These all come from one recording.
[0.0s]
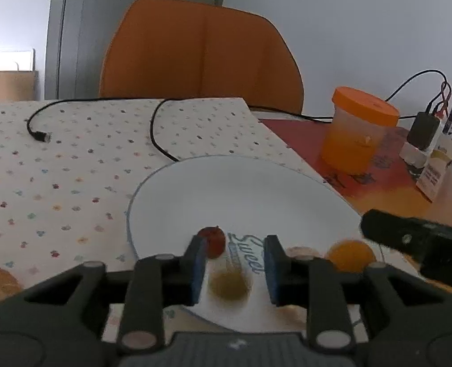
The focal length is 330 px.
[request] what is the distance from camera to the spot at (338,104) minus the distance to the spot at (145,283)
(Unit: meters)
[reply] 0.342
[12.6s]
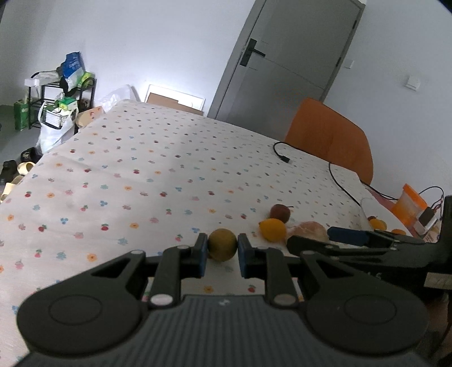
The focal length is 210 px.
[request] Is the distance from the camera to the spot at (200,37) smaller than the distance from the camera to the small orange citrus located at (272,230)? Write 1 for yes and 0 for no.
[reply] 0
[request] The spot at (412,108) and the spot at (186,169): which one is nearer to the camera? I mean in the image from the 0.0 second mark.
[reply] spot at (186,169)
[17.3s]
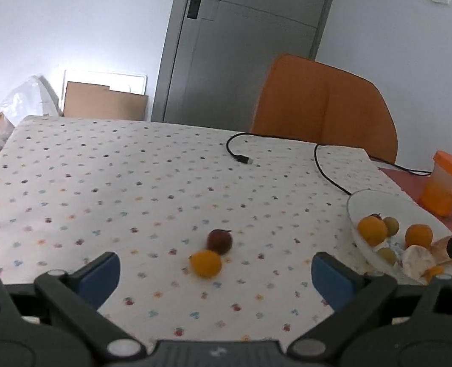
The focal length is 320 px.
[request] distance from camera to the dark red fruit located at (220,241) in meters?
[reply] 0.303
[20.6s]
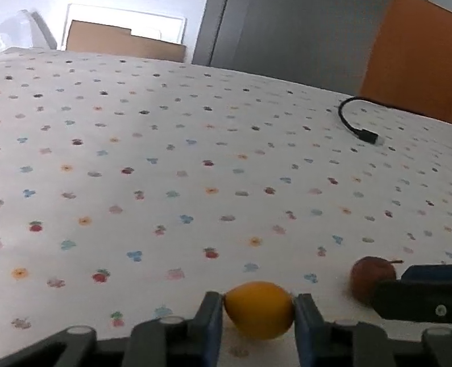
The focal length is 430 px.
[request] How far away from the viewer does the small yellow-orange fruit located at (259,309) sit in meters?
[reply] 0.149
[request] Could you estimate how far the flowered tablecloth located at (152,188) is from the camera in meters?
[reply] 0.246
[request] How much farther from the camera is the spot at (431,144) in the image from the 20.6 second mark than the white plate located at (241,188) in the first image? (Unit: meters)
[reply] 0.105
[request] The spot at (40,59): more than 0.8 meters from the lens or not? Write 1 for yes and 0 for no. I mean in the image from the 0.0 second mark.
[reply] 1
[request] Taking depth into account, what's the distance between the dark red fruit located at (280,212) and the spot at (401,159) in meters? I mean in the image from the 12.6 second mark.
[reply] 1.096
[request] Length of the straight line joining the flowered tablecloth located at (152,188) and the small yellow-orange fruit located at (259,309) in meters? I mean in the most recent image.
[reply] 0.119
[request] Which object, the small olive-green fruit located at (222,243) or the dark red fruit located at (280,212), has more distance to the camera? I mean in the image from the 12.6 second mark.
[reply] dark red fruit
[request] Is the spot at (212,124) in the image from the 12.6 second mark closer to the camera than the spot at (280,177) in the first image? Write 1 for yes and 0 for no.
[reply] 0
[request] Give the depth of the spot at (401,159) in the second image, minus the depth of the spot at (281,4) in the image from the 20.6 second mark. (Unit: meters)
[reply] -0.710
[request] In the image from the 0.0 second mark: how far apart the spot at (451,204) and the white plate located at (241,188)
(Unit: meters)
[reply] 0.223
